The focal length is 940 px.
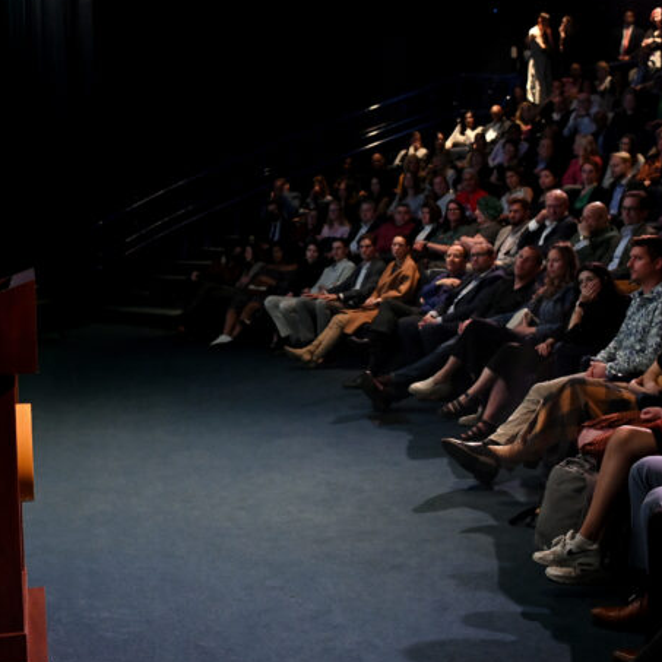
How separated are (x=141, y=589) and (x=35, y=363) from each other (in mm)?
1180

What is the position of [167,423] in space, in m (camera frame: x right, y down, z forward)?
(-0.91, 0.51, 5.19)

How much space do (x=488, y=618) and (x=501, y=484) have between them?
1366 mm

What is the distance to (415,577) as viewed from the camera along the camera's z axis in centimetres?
309

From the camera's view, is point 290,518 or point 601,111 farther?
point 601,111

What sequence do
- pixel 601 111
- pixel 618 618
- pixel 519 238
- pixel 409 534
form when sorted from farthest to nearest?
pixel 601 111
pixel 519 238
pixel 409 534
pixel 618 618

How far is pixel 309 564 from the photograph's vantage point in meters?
3.18

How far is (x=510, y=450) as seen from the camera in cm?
388

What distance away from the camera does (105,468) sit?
14.2 feet

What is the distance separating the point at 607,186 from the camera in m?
7.15

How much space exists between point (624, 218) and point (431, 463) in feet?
7.94

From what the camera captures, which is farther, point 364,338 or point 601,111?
point 601,111

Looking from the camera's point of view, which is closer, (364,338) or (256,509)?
(256,509)

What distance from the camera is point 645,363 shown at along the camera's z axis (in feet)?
13.1

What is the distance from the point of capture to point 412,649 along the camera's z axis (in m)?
2.59

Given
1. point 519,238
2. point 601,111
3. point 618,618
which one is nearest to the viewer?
point 618,618

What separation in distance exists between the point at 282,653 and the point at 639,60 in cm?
1050

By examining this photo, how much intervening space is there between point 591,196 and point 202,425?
3.65 meters

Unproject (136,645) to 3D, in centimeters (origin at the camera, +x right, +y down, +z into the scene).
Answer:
(-53, 85, 257)

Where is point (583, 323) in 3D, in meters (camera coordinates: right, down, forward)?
(1.19, -0.04, 4.51)

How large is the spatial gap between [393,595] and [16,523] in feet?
4.17

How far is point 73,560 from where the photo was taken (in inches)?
125

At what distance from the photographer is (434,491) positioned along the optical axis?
4.02 m
